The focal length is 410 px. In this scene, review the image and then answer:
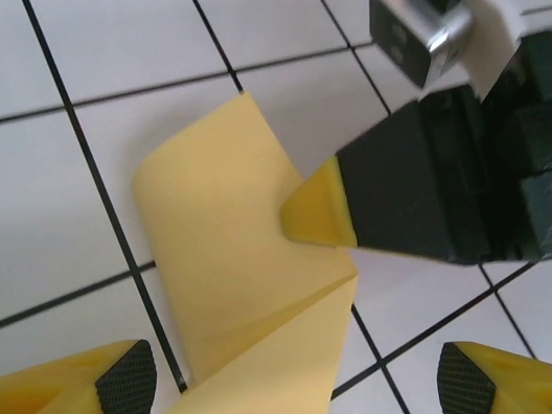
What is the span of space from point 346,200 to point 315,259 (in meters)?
0.036

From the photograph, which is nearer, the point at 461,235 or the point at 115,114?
the point at 461,235

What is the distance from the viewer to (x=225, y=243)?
18.0 centimetres

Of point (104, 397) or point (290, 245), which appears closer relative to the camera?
point (104, 397)

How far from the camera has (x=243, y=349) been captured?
0.165 metres

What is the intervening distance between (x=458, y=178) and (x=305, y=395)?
0.105 meters

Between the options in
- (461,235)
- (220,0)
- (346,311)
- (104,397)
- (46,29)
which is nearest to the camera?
(104,397)

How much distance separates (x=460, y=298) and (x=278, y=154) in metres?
0.159

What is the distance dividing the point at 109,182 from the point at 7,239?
5.3 cm

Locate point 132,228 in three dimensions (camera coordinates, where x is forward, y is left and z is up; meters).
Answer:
(0.216, 0.074, -0.011)

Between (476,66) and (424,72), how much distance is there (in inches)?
0.85

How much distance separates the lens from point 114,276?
8.07 inches

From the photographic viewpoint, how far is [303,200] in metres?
0.165

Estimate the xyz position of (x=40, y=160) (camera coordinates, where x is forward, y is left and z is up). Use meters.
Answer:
(0.216, 0.121, 0.024)

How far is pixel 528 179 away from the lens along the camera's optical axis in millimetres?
116

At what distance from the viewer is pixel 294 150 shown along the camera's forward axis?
262mm

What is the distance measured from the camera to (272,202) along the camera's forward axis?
0.597 feet

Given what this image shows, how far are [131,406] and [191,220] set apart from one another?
0.108 metres

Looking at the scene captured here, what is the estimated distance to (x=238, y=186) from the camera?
0.602ft

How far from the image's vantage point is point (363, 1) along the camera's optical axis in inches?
13.18

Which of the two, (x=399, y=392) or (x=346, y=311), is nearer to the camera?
(x=346, y=311)

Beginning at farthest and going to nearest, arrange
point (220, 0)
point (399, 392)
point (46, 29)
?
point (220, 0)
point (46, 29)
point (399, 392)

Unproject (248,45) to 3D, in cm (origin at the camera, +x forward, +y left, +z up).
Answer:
(28.3, 1.9, 11.0)
